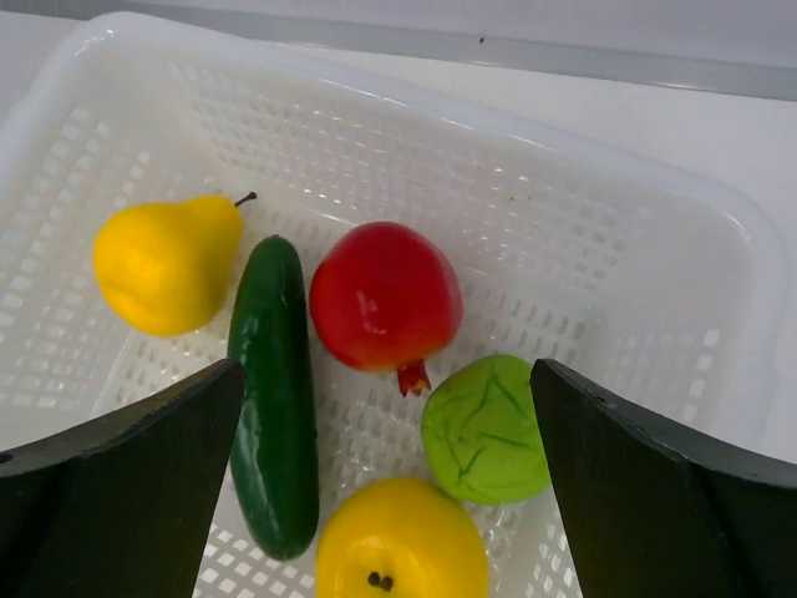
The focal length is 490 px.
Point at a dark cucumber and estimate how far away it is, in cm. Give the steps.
Location: (275, 454)
Edge pixels: (260, 241), (280, 560)
Span in pixels = sqrt((280 - 260)^2 + (560 - 241)^2) = 320 px
Actual span: about 16.5 cm
Distance = focal length * actual span / span in pixels = 490 * 16.5 / 320 = 25.3 cm
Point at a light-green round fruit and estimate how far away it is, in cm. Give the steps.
Location: (482, 442)
Edge pixels: (469, 365), (494, 503)
Span in pixels = sqrt((494 - 469)^2 + (503 - 365)^2) = 140 px
Actual span: about 6.2 cm
Distance = focal length * actual span / span in pixels = 490 * 6.2 / 140 = 21.7 cm
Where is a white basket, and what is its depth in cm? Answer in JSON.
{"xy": [615, 264], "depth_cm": 23.7}
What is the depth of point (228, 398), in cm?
13.7
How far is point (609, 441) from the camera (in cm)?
9.8
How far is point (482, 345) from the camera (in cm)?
28.2
